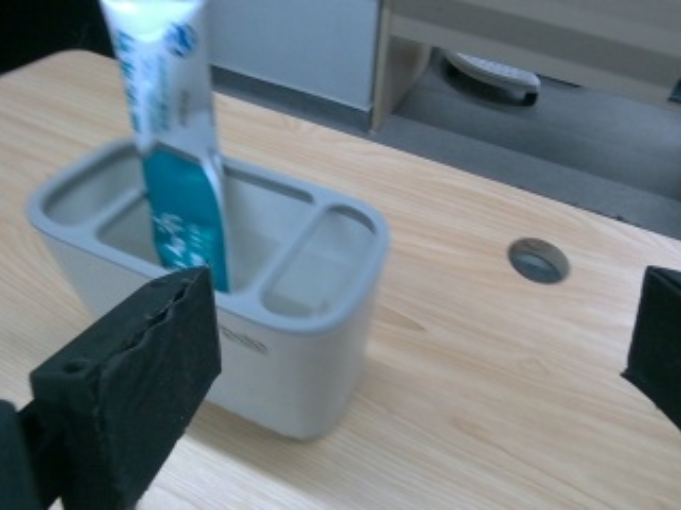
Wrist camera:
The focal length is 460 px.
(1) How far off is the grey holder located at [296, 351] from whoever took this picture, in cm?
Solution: 18 centimetres from the camera.
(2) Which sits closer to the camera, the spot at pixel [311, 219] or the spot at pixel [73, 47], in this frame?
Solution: Closer: the spot at pixel [311, 219]
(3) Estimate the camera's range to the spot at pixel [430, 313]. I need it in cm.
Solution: That's 31 centimetres.
